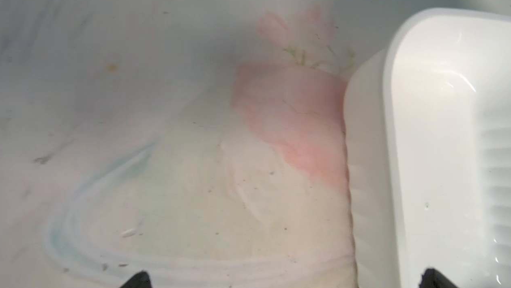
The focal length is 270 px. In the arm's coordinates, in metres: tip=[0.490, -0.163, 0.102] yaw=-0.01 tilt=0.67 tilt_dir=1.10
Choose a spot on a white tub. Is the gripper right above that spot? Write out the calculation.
White tub: at (471, 197)
Spot straight below the gripper: (235, 225)
Error right in the image ≈ 0.204 m
Error up in the image ≈ 0.007 m
Image right, in the arm's axes = (cos(yaw), sin(yaw)) = (cos(-0.01), sin(-0.01)) = (1.000, -0.010)
Image up, in the arm's axes = (-sin(yaw), cos(yaw)) = (0.010, 1.000)
Move = error right * image right + error up * image up = 0.204 * (1.000, -0.010) + 0.007 * (0.010, 1.000) = (0.204, 0.005) m
Target = tip + move = (0.490, -0.163) + (0.204, 0.005) = (0.694, -0.158) m
Distance to move = sqrt(0.204^2 + 0.005^2) = 0.204 m
Lined up (within 0.02 m)? 0.204 >= 0.02, so no
